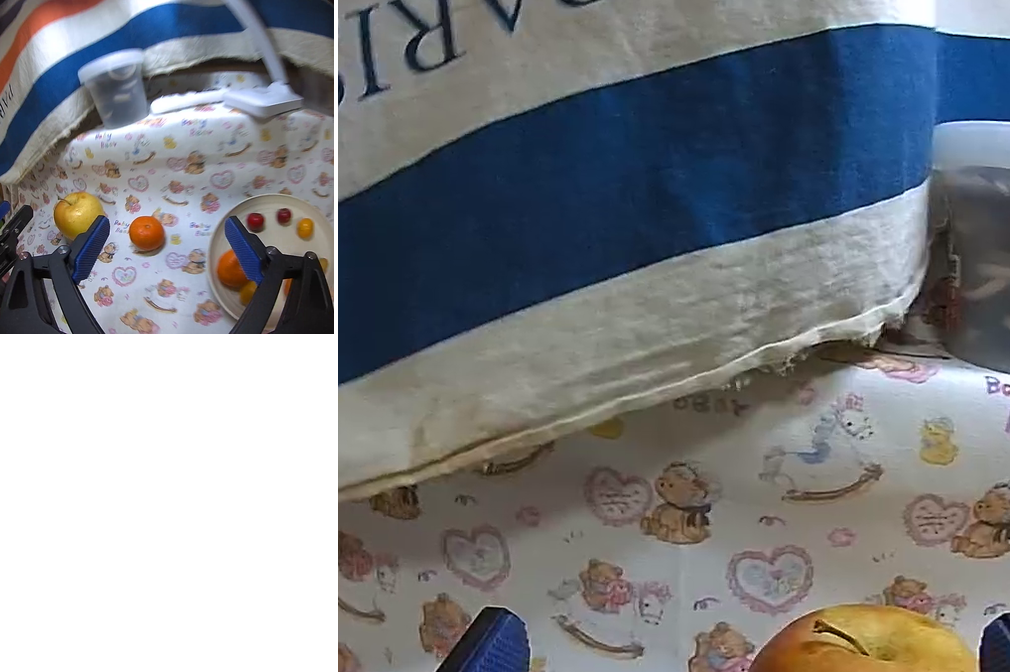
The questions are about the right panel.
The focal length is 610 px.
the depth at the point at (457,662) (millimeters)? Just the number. 88
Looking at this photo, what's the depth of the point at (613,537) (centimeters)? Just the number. 24.7
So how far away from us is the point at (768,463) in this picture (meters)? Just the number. 0.232
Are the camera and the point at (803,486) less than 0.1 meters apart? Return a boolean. False
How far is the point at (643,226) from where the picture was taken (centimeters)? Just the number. 19.6
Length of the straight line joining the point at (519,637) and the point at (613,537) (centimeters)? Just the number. 14.2
